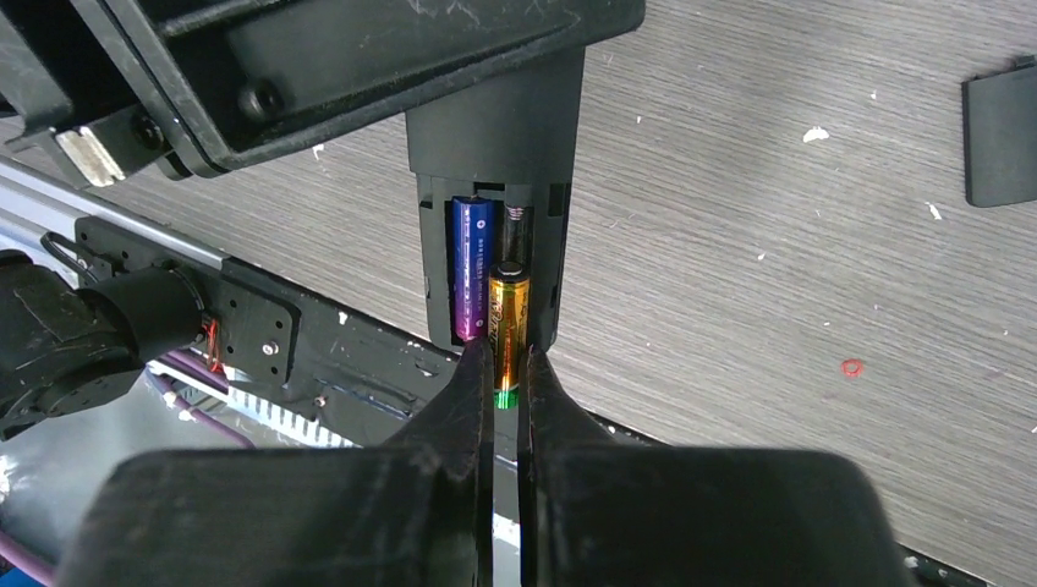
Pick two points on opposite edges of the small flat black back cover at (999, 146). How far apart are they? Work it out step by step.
Real size ≈ 5.6 cm
Opposite edges: (999, 72), (999, 206)
Apparent size = 206 - 72 = 134 px
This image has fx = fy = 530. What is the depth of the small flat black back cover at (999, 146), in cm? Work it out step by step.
Distance = focal length · real size / apparent size = 530 · 5.6 / 134 = 22.1 cm
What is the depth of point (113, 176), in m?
0.084
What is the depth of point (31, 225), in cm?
42.8
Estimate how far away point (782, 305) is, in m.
0.278
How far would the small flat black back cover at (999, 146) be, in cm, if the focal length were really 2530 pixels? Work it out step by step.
Distance = focal length · real size / apparent size = 2530 · 5.6 / 134 = 105.7 cm
